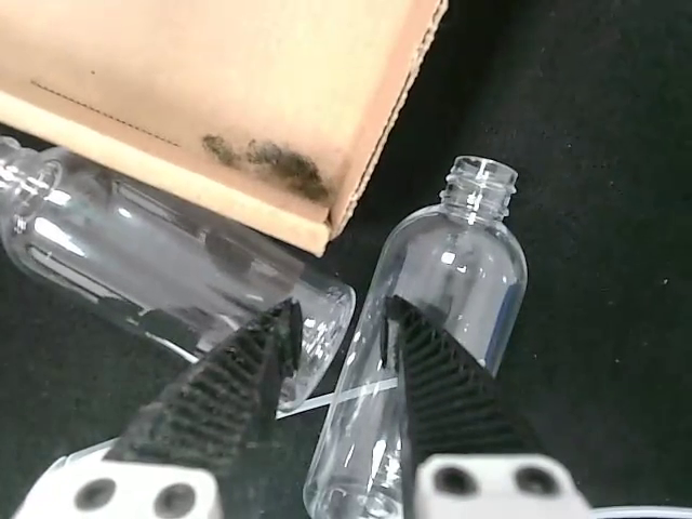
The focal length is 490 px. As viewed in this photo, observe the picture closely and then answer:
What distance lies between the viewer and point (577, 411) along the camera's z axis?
0.167 meters

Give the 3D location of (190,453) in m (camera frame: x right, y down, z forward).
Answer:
(-0.025, 0.034, 0.084)

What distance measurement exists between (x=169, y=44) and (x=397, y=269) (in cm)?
9.3

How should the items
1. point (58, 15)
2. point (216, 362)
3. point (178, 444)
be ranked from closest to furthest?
point (178, 444), point (216, 362), point (58, 15)

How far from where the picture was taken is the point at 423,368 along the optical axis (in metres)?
0.107

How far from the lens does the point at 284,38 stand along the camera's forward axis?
0.144 meters

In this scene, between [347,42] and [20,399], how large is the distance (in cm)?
15.7

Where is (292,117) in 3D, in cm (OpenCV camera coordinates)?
(-1.4, -4.0, 14.6)

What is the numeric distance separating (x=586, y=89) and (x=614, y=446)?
11.9 centimetres

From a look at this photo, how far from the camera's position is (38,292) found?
0.527 feet

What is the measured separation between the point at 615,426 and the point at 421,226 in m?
0.102

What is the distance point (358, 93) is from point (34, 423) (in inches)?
6.01

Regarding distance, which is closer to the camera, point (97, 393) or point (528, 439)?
point (528, 439)

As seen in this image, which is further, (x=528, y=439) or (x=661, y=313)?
(x=661, y=313)

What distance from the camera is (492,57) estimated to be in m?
0.152

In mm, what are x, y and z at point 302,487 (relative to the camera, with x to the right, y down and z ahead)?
(-13, 80, 169)

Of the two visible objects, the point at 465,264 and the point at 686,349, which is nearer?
the point at 465,264

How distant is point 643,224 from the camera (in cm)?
16.0

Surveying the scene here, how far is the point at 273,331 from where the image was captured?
4.71 inches

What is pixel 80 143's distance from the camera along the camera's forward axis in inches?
4.19

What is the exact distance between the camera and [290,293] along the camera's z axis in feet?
0.462

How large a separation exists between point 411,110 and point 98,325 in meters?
0.123

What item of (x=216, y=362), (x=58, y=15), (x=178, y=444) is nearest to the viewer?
(x=178, y=444)
